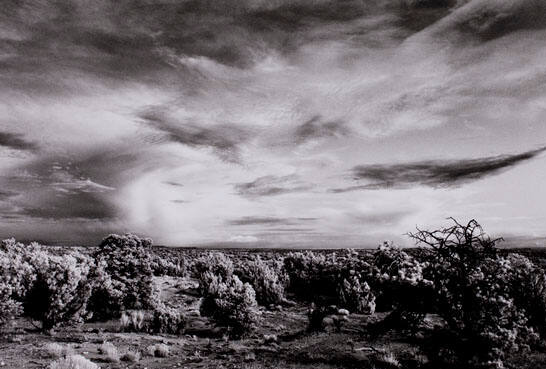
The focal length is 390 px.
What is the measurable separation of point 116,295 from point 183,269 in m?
23.0

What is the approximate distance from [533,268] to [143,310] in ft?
62.6

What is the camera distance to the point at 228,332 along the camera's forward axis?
1884 centimetres

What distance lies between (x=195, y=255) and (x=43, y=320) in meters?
50.9

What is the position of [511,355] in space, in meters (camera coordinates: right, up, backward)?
(8.36, -6.00, -14.02)

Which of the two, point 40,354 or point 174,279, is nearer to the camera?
point 40,354

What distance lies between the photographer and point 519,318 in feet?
43.1

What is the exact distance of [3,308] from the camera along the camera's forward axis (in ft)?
50.6

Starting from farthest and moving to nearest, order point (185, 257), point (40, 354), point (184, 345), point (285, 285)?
point (185, 257) > point (285, 285) > point (184, 345) > point (40, 354)

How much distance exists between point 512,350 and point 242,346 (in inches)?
388

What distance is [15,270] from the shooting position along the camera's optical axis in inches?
683

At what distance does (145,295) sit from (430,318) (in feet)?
53.7

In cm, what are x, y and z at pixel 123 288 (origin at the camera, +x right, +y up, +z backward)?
(-854, -594, -2249)

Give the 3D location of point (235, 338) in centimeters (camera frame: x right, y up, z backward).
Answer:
(-174, -714, -1837)

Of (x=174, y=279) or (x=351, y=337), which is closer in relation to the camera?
(x=351, y=337)

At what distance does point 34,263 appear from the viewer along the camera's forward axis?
18543 millimetres

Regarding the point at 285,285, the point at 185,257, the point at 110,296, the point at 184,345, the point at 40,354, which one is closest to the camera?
the point at 40,354

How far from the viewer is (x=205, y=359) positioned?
47.7 ft

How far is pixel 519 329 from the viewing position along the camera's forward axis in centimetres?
1311

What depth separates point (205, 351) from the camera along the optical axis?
15.8 metres

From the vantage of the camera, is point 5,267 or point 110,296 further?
point 110,296

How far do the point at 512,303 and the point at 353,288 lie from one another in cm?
1256

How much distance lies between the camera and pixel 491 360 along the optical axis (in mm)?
12406
